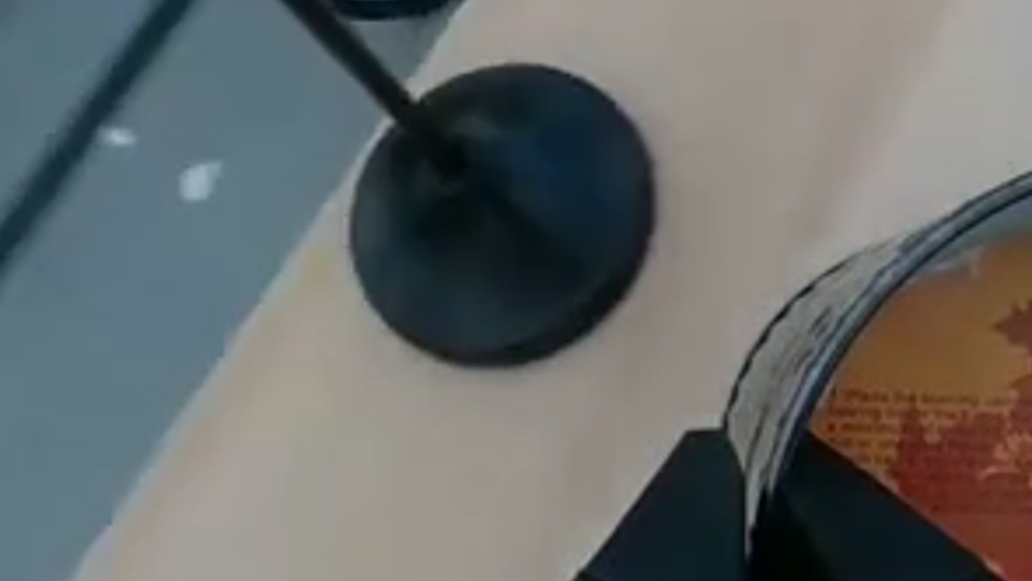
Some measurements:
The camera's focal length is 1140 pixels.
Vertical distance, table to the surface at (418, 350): 0.000 m
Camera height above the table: 0.217 m
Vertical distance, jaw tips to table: 0.108 m
